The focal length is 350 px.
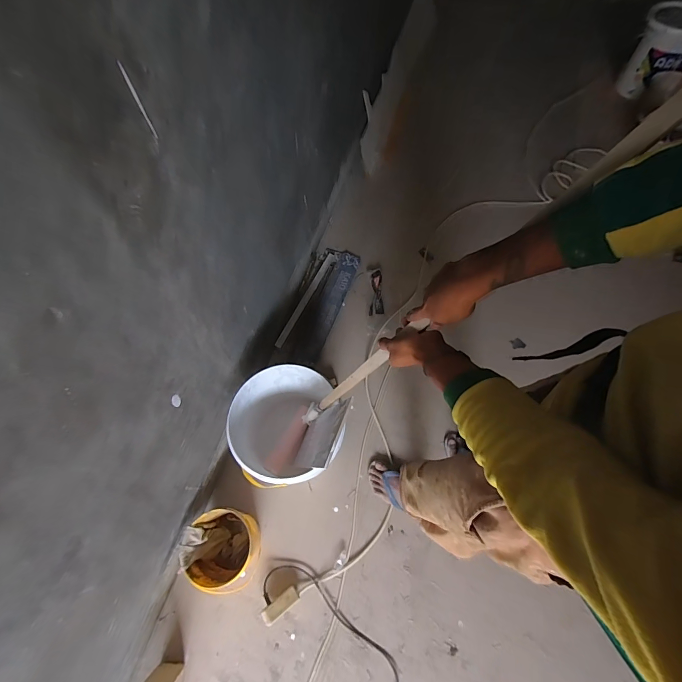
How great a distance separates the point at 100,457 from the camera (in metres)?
0.597

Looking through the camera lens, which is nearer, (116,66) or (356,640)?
(116,66)

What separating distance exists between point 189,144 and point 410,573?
4.088ft

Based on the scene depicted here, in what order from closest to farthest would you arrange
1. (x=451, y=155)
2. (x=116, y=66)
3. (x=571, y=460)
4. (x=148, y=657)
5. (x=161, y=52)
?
(x=571, y=460), (x=116, y=66), (x=161, y=52), (x=148, y=657), (x=451, y=155)

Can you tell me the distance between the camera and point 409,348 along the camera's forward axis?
53.5 cm

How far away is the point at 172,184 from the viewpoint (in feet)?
1.936

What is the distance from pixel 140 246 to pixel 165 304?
128mm

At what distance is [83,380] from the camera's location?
522 millimetres

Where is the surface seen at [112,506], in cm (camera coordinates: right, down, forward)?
(-43.1, 31.2, 66.0)

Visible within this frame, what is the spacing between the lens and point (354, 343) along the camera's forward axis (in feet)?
4.528

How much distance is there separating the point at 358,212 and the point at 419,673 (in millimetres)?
1757

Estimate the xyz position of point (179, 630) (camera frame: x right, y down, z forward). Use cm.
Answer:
(-48.4, 87.0, 105.0)

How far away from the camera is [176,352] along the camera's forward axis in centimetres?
71.8

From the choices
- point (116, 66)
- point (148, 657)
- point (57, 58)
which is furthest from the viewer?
point (148, 657)

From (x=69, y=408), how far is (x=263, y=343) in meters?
0.848

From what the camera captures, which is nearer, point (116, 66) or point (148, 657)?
point (116, 66)

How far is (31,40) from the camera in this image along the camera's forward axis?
336mm

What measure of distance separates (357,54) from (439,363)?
5.301 ft

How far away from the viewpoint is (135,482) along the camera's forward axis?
0.712 meters

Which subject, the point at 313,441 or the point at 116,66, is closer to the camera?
the point at 116,66

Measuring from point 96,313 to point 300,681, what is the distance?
43.68 inches

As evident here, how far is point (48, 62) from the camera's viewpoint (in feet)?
1.174

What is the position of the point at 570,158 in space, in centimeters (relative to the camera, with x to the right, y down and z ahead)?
(113.2, -89.9, 172.1)
